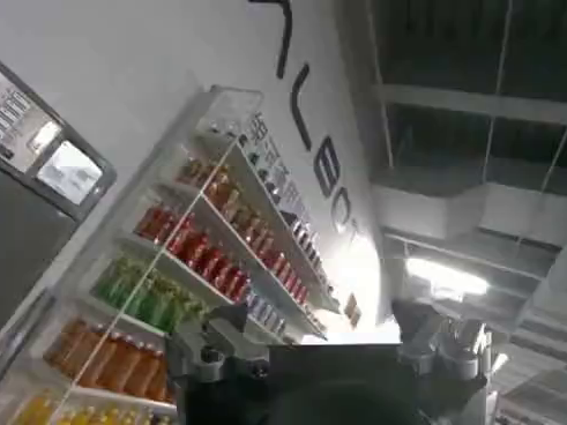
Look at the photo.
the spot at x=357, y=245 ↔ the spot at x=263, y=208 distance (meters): 3.11
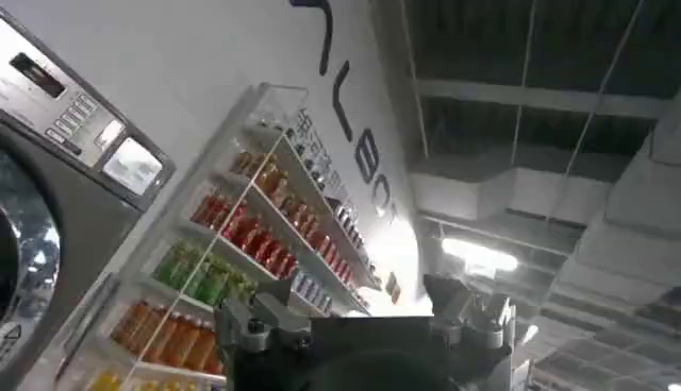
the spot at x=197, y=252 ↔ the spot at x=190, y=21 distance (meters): 1.18
